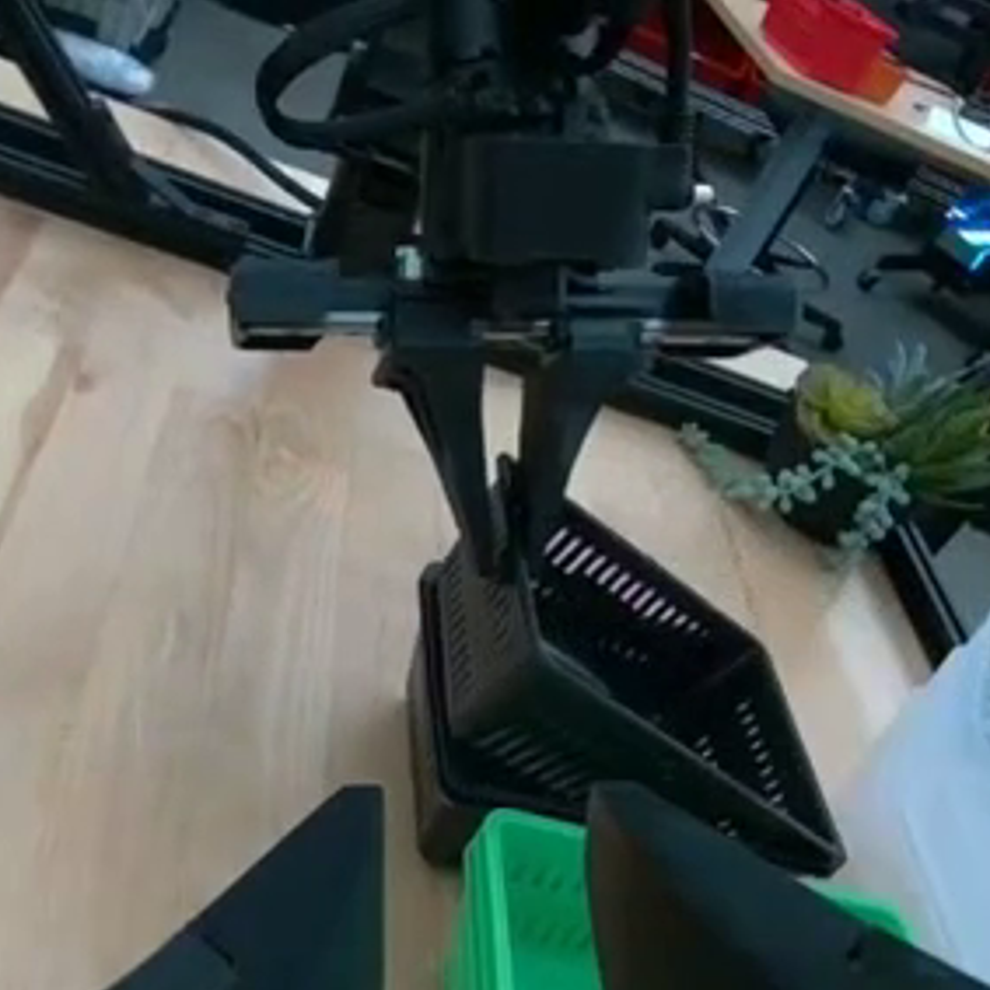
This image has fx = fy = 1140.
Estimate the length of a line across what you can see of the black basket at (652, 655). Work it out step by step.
Real span ≈ 17.7 cm
Edges: (439, 568), (841, 860)
Apparent span = √((841 − 439)² + (860 − 568)²) = 497 px
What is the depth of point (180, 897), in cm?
36.3
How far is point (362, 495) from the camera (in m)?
0.551
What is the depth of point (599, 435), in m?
0.677
